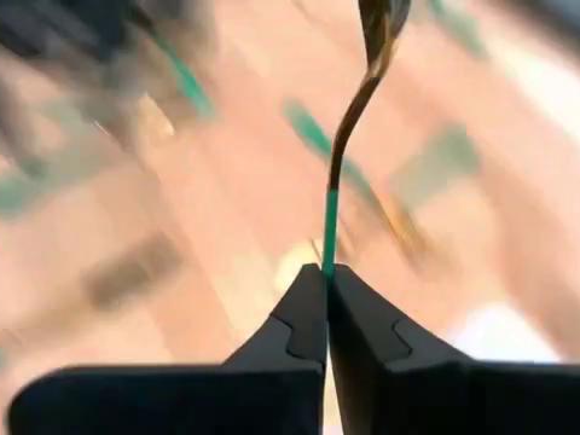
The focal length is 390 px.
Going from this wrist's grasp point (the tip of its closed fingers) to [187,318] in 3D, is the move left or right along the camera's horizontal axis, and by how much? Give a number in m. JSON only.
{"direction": "left", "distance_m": 0.083}

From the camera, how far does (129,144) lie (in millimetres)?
356

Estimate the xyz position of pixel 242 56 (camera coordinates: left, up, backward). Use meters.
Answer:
(0.051, 0.173, -0.422)

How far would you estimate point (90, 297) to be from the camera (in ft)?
0.930

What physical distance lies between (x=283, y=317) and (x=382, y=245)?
0.251m

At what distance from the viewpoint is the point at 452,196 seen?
1.111ft

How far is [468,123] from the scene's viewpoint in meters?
0.383

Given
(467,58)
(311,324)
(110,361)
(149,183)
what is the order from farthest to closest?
(467,58)
(149,183)
(110,361)
(311,324)

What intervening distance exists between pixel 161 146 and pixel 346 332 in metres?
0.314

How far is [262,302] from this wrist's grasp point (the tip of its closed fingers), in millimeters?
184

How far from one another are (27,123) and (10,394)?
241 mm

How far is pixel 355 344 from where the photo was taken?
0.077 m

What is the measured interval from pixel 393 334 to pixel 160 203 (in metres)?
0.289

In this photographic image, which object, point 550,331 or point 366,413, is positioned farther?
point 550,331

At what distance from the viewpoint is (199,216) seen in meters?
0.320

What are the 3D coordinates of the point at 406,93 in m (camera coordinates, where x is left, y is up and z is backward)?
(-0.119, 0.126, -0.401)

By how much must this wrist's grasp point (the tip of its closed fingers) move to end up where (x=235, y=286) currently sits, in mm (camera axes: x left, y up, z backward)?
(51, -33, -182)

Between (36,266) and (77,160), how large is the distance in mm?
101

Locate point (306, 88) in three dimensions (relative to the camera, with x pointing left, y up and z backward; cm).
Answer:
(-1.7, 13.1, -40.0)

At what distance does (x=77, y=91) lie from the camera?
0.389 metres

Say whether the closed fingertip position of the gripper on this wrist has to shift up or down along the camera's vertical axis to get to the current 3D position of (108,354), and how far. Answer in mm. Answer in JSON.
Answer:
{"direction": "down", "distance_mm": 74}

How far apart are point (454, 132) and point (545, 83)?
0.135 meters

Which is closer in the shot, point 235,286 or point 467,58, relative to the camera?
point 235,286

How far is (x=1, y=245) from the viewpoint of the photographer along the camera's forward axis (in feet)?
0.993

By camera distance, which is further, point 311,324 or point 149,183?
point 149,183

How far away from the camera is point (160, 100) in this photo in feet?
1.263

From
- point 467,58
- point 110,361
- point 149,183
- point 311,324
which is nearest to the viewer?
point 311,324
